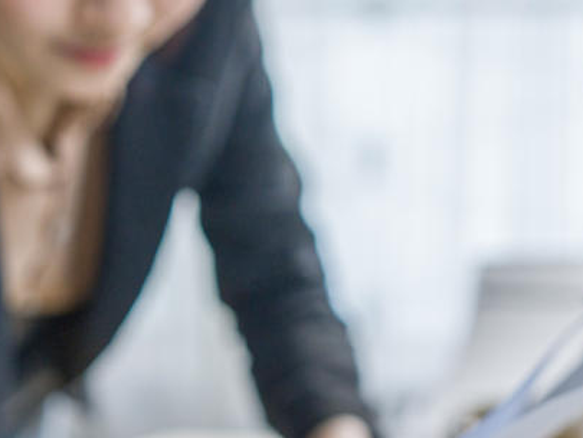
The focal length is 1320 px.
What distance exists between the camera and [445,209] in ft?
8.42

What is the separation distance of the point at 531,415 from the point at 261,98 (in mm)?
650

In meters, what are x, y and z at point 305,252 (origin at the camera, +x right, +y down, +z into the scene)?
(0.01, 0.03, 1.24)

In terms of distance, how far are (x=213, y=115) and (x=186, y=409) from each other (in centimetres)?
154

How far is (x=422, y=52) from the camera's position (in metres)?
2.60

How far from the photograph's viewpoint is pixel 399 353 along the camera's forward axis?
8.45 feet

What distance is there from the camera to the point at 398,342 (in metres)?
2.57

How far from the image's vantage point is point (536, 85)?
253 centimetres

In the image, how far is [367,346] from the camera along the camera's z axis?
258cm

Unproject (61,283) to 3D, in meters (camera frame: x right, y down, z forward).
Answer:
(-0.21, 0.06, 1.20)

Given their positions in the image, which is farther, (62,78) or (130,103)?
(130,103)

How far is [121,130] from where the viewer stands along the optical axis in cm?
114

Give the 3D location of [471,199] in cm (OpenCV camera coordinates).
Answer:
(35, -4, 256)

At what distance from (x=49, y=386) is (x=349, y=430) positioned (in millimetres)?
365

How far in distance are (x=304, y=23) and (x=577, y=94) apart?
0.55 m

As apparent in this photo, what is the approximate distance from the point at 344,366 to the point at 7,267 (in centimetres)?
31

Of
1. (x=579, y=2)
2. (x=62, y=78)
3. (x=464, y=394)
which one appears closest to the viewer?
(x=62, y=78)

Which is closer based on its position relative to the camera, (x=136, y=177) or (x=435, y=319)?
(x=136, y=177)

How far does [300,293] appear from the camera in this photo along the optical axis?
1209 mm

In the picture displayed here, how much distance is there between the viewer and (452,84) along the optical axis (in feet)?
8.45

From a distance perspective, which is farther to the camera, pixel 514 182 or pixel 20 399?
pixel 514 182

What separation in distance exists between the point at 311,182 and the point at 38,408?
132 centimetres

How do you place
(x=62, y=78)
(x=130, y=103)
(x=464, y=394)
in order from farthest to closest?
(x=464, y=394) > (x=130, y=103) > (x=62, y=78)
